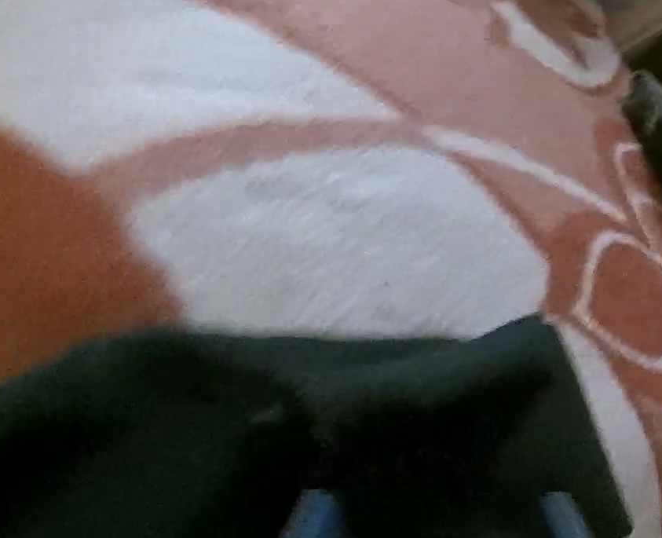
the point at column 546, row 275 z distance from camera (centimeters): 35
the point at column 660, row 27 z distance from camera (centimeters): 166
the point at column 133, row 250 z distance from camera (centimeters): 21
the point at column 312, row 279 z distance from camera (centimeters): 25
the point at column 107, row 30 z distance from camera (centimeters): 26
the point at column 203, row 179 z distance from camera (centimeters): 25
